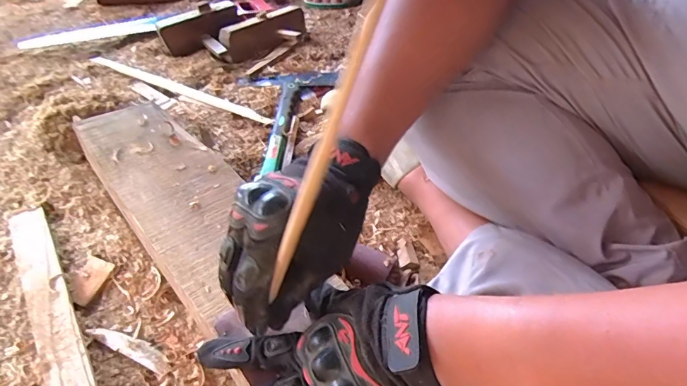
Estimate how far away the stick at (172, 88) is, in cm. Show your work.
Edges: (93, 58), (272, 122)
Real size ~ 30.8 cm
Size in pixels = sqrt((272 - 93)**2 + (122 - 58)**2) = 190 px
Focal length ~ 430 px
Depth = focal length * real size / size in pixels = 430 * 30.8 / 190 = 69.7 cm
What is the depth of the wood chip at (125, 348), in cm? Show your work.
Edges: (88, 329), (169, 372)
Real size ~ 9.1 cm
Size in pixels = sqrt((169 - 88)**2 + (372 - 329)**2) = 92 px
Depth = focal length * real size / size in pixels = 430 * 9.1 / 92 = 42.5 cm
